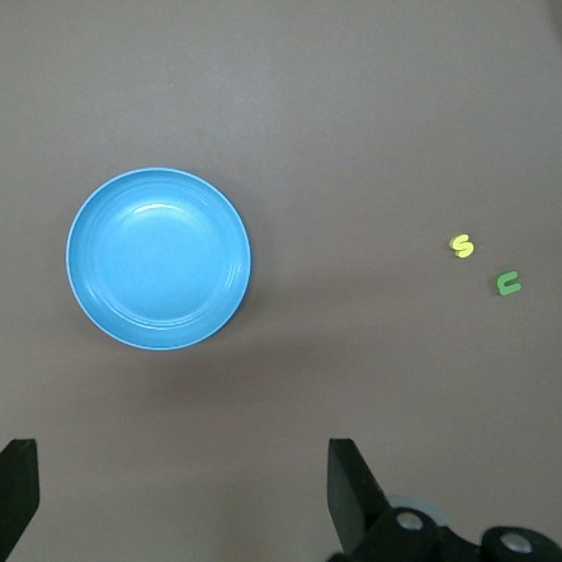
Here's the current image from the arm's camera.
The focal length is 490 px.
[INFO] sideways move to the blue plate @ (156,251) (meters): left: 0.056
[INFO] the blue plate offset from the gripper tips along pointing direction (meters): 0.384
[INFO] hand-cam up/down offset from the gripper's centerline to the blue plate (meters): up: 0.041
